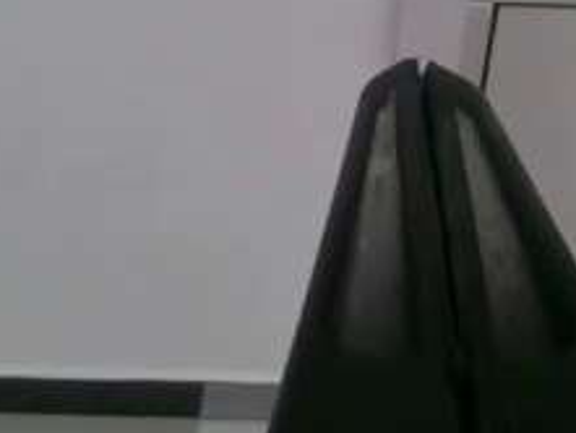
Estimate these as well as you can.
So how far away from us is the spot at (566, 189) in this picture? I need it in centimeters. I'd estimate 28.7 cm.
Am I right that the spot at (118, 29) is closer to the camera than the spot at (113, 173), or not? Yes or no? Yes
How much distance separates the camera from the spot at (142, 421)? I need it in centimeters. 85.3 cm or so.
